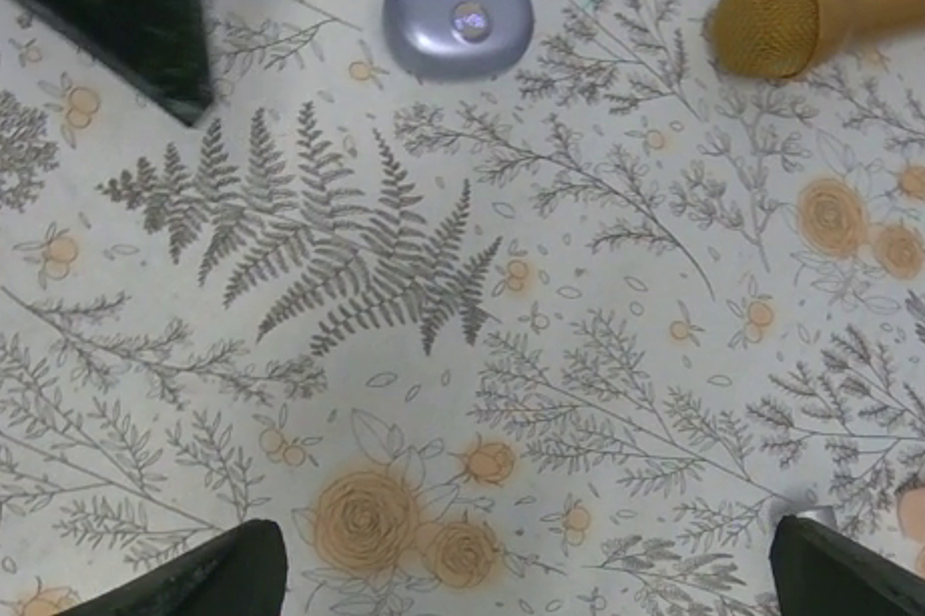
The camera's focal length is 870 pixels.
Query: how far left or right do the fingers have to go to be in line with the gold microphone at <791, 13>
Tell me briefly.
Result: Looks like 114 mm right.
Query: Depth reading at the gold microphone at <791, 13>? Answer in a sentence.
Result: I'd say 378 mm.
